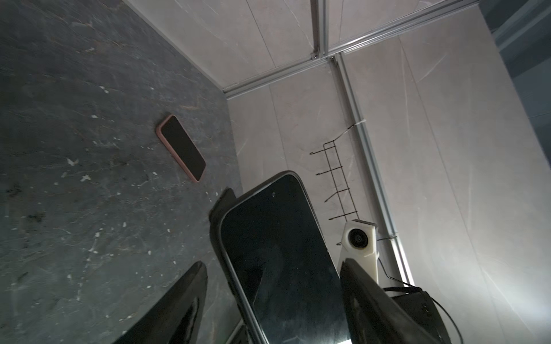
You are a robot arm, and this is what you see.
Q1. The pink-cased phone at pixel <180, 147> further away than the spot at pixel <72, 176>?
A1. Yes

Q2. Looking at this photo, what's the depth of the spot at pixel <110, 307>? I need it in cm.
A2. 25.0

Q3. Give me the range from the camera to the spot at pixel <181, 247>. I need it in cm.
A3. 38.4

